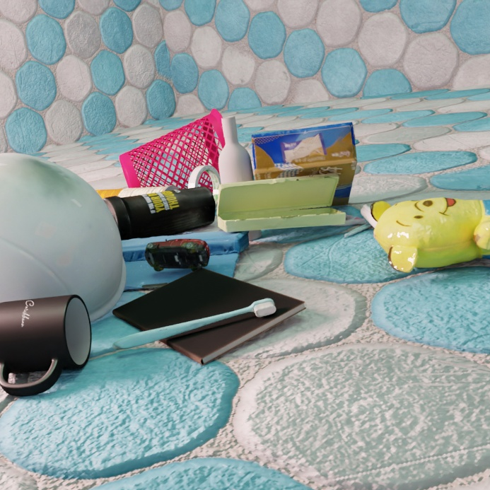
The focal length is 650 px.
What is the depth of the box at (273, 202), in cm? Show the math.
Edge pixels: (216, 222), (345, 213)
Real span ≈ 19.7 cm
Span in the image = √((345 - 216)² + (222 - 213)²) = 129 px
Distance = focal length × real span / span in the image = 650 × 19.7 / 129 = 99.3 cm
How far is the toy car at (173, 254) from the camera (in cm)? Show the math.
Edge pixels: (144, 256), (210, 253)
Real span ≈ 9.1 cm
Span in the image = √((210 - 144)² + (256 - 253)²) = 66 px
Distance = focal length × real span / span in the image = 650 × 9.1 / 66 = 89.6 cm
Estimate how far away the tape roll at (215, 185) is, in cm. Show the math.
Edge pixels: (217, 170), (217, 207)
Real span ≈ 7.2 cm
Span in the image = 207 - 170 = 37 px
Distance = focal length × real span / span in the image = 650 × 7.2 / 37 = 126.5 cm
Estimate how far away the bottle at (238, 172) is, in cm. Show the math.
Edge pixels: (232, 115), (249, 241)
Real span ≈ 20.1 cm
Span in the image = √((249 - 232)² + (241 - 115)²) = 127 px
Distance = focal length × real span / span in the image = 650 × 20.1 / 127 = 102.9 cm
